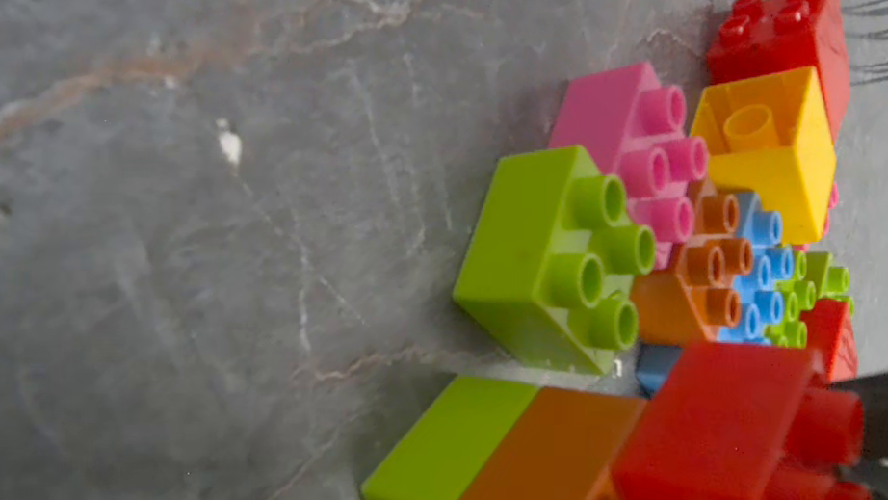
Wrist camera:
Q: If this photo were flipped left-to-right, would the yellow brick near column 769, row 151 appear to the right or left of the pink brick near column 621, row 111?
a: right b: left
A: b
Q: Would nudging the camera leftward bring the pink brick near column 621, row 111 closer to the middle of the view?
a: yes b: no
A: b
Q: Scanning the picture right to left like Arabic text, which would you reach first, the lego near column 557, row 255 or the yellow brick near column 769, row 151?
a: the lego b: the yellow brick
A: b
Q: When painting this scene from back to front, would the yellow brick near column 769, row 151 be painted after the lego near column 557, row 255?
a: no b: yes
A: a
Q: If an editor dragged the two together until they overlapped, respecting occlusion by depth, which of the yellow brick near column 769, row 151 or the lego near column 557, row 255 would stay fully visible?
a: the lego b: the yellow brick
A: a
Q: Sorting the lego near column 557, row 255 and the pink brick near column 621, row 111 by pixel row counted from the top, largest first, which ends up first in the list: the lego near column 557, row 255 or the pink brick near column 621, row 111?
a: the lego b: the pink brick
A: a
